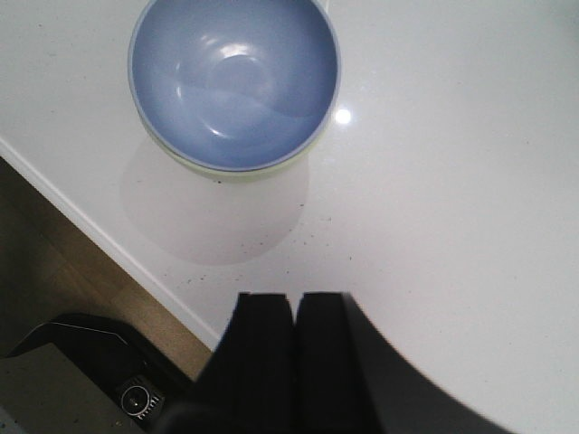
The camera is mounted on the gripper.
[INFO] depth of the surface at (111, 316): 993 millimeters
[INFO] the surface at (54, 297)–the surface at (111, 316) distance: 135 millimeters
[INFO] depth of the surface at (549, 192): 353 millimeters
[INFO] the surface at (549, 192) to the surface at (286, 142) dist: 212 millimeters
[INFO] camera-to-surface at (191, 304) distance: 306 millimeters
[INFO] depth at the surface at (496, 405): 297 millimeters
